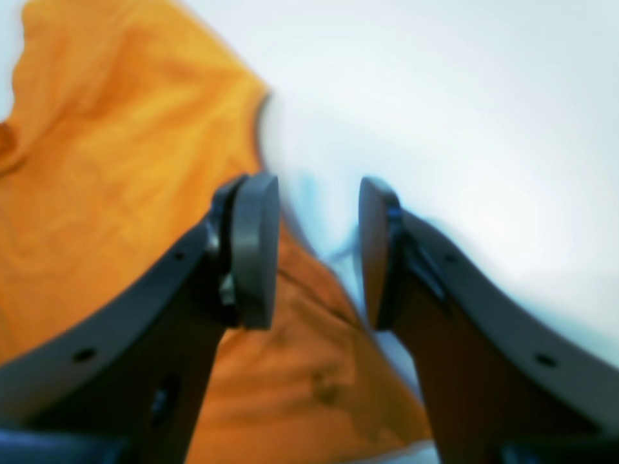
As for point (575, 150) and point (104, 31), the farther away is point (104, 31).
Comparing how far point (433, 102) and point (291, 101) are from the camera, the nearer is point (433, 102).
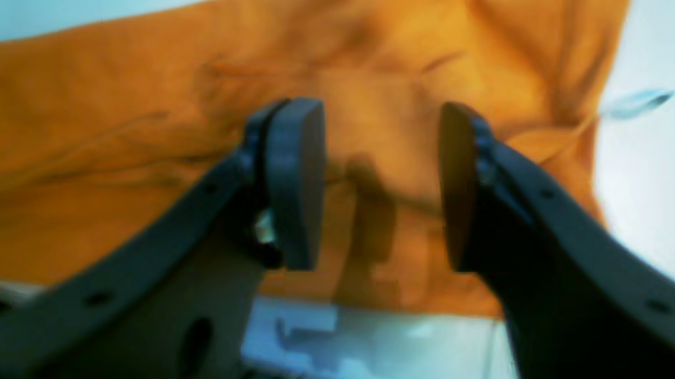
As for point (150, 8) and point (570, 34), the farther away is point (150, 8).
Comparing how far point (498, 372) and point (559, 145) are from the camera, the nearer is point (559, 145).
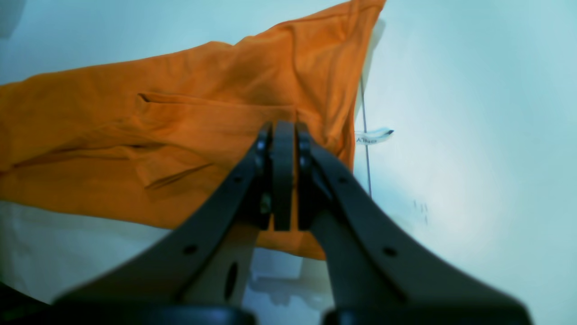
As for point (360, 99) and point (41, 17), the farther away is point (41, 17).
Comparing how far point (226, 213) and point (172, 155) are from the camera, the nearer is point (226, 213).
